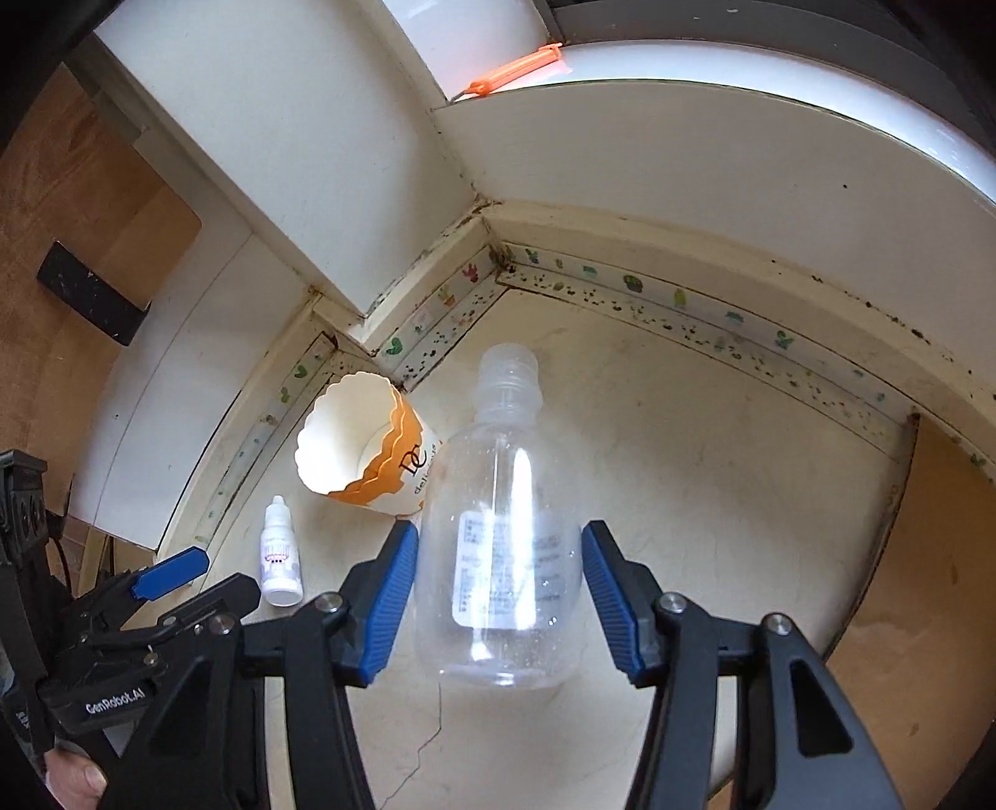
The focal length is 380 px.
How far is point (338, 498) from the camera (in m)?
0.14
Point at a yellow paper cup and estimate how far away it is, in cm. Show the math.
Location: (358, 409)
Edge pixels: (350, 503), (388, 380)
Size in the image = √((388 − 350)² + (503 − 380)²) = 129 px
Physical size ≈ 5.2 cm
Distance from the camera = focal length × physical size / size in the image = 380 × 5.2 / 129 = 15.3 cm
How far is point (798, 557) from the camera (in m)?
0.10
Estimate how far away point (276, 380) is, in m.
0.24
